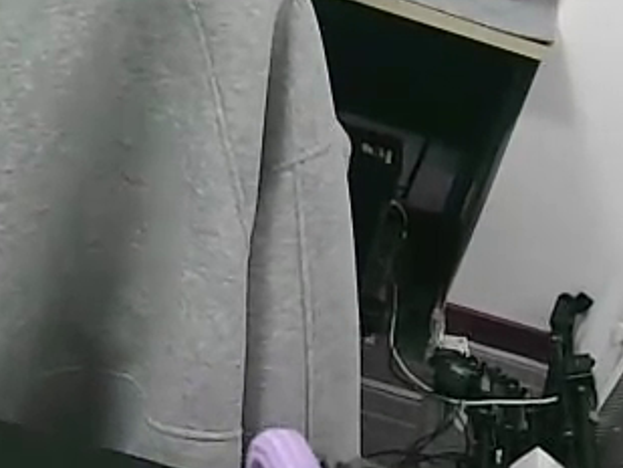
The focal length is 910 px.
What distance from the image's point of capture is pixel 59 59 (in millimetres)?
498

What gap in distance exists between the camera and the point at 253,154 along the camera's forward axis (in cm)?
51.6

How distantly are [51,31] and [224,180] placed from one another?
11.3cm

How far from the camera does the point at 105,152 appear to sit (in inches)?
21.18

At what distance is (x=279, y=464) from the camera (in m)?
0.126

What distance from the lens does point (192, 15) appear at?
0.484 metres

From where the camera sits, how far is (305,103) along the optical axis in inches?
20.40

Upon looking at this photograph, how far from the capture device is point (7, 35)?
49.5 cm

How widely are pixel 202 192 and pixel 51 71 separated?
98mm

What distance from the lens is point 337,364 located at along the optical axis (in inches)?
24.09

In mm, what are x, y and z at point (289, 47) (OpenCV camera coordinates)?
(-11, -99, 502)

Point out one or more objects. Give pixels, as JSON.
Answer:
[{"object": "grey garment", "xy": [29, 142]}]

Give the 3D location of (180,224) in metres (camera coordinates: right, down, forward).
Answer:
(-0.076, -0.005, 0.542)
